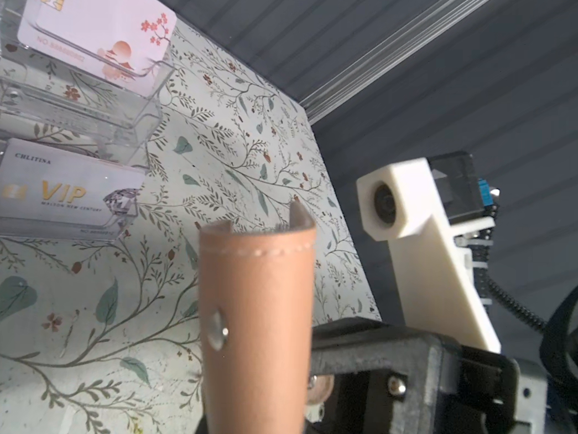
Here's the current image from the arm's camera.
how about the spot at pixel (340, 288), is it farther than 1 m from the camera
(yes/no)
No
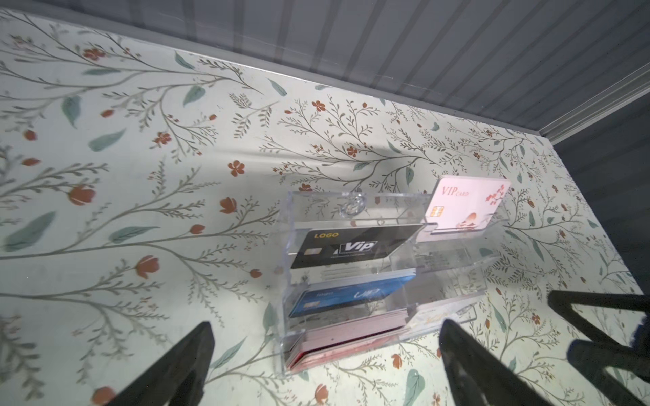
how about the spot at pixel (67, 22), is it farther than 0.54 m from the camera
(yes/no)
No
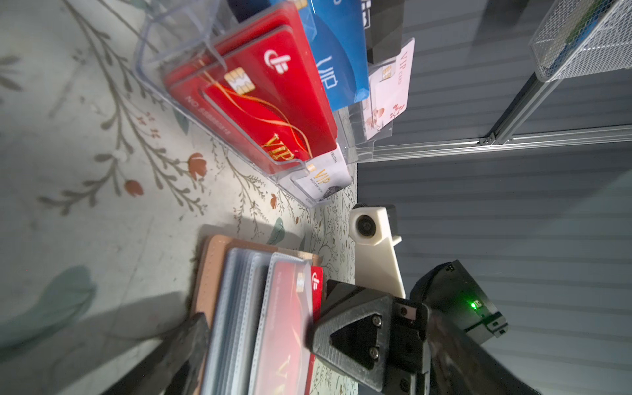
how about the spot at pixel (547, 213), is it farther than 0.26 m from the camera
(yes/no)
Yes
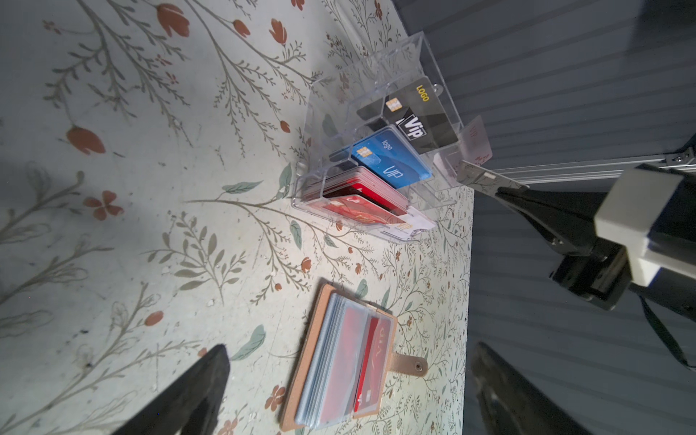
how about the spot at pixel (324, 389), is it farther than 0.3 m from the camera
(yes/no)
No
